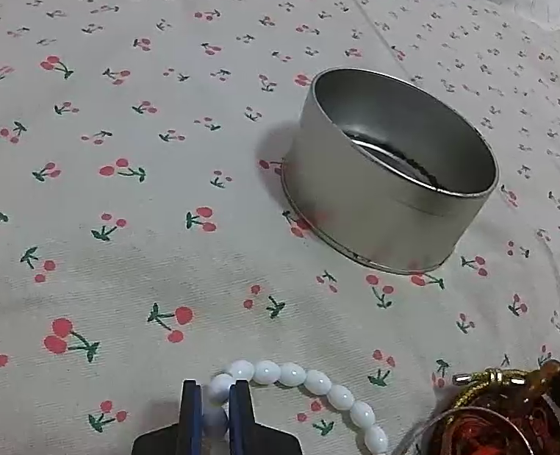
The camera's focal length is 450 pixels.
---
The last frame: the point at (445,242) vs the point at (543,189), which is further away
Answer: the point at (543,189)
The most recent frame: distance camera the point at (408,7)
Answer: 0.419 m
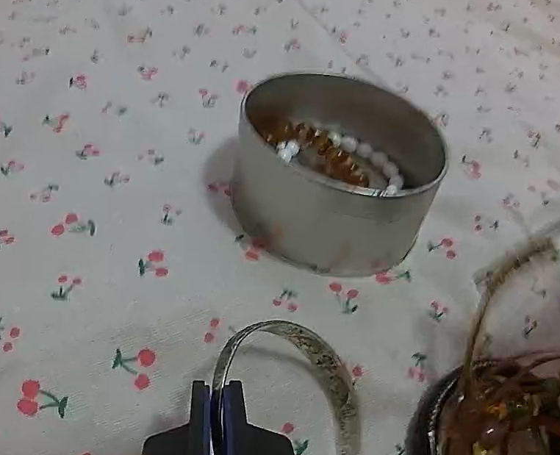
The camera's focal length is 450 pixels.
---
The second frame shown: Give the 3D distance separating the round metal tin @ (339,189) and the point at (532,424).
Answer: 0.127 m
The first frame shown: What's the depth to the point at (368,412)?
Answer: 0.149 m
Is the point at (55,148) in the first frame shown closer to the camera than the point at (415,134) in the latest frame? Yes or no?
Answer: yes
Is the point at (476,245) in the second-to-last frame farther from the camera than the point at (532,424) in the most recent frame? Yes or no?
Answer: yes
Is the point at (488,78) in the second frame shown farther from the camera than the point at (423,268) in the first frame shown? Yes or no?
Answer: yes
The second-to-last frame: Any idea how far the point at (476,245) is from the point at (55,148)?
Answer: 0.216 m
